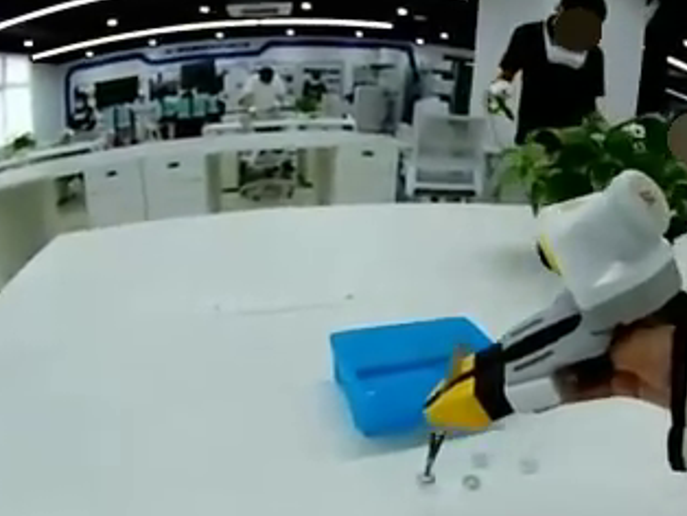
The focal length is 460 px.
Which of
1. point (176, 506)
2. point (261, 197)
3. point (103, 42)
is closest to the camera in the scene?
point (176, 506)

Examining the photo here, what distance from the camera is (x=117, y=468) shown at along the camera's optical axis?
13.98 inches

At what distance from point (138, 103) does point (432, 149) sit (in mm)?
4025

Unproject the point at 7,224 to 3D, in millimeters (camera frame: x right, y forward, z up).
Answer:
(-2379, 2651, 349)

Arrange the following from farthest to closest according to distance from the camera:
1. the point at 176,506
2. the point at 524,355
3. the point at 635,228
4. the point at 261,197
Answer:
the point at 261,197, the point at 176,506, the point at 524,355, the point at 635,228

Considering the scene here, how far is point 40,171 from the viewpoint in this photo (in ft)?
8.794

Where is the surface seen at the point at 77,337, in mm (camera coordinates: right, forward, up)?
(-383, 577, -97)

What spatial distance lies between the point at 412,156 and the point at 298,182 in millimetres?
2151

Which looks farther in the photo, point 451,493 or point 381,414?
point 381,414

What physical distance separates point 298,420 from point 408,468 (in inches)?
4.72

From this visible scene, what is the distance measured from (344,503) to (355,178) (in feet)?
8.575

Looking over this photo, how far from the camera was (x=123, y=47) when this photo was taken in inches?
204.88

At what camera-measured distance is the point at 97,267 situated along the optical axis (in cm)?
83.2

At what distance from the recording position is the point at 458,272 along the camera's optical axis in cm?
79.7

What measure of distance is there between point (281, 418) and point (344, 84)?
5.616 meters

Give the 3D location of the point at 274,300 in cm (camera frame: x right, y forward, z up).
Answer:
(-10.3, 68.4, -6.2)

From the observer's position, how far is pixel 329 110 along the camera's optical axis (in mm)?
5618

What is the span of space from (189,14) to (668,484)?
6.499 m

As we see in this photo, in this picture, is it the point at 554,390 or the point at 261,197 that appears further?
the point at 261,197

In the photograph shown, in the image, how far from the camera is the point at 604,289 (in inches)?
8.11

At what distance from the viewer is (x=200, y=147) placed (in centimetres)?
271.5

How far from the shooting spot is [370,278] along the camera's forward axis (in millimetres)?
765

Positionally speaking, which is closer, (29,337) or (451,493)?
(451,493)
